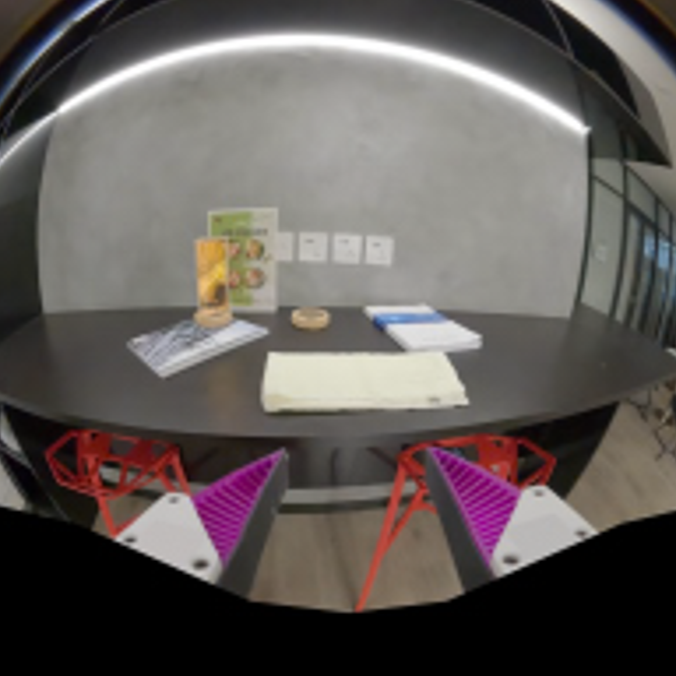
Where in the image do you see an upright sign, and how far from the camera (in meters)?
x=237, y=265, 0.851 metres
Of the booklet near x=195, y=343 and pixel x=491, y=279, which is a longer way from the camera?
Pixel x=491, y=279
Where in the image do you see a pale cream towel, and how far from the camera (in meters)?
x=336, y=382, 0.534 metres
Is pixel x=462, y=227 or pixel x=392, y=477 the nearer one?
Pixel x=462, y=227
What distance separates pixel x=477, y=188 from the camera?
0.881 metres
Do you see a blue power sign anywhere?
No
